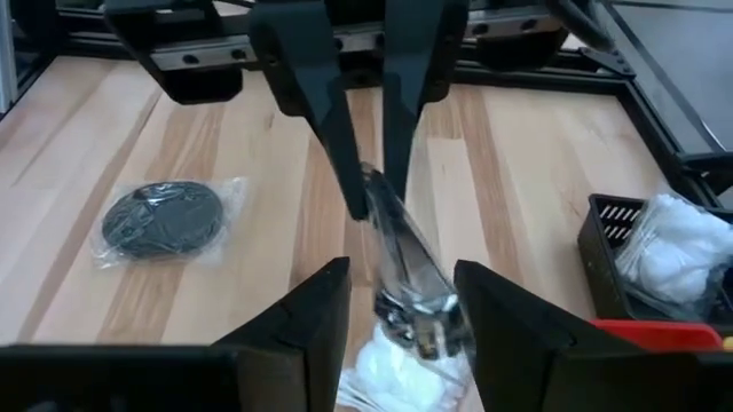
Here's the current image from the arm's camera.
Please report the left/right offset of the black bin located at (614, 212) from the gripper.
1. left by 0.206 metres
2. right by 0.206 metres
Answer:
2. right by 0.206 metres
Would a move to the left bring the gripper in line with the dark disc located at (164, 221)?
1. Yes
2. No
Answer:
1. Yes
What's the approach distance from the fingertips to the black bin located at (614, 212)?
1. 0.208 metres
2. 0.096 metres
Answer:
1. 0.208 metres
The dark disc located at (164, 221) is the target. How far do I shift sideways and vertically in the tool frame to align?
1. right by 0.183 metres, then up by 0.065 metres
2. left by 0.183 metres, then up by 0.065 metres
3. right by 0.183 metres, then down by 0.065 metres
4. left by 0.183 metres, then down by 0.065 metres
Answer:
4. left by 0.183 metres, then down by 0.065 metres
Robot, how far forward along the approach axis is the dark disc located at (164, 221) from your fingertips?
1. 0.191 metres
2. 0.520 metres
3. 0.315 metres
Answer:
1. 0.191 metres
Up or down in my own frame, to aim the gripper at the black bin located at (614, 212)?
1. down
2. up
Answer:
1. down
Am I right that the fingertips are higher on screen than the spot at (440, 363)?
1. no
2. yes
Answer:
2. yes
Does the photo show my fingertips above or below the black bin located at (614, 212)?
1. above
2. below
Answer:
2. below
